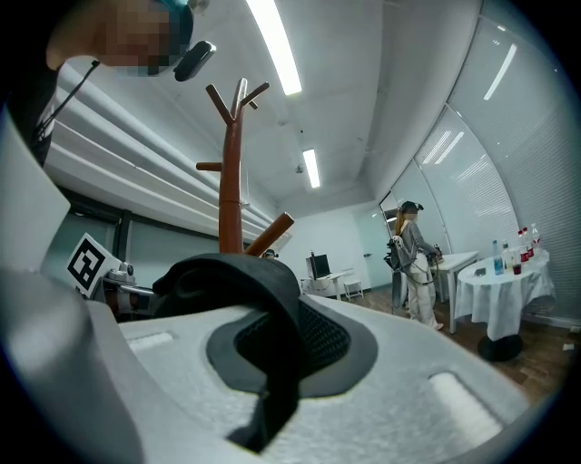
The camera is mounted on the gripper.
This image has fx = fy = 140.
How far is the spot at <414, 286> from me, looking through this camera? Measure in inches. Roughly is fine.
About 49 inches.
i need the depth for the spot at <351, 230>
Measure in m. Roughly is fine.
About 3.90 metres.
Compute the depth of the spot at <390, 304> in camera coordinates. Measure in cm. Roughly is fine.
About 224 centimetres.
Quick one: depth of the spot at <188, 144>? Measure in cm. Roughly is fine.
About 154 centimetres.
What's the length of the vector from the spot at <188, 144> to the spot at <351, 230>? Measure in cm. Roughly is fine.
About 426 centimetres.
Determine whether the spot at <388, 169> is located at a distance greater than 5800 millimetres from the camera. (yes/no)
No.
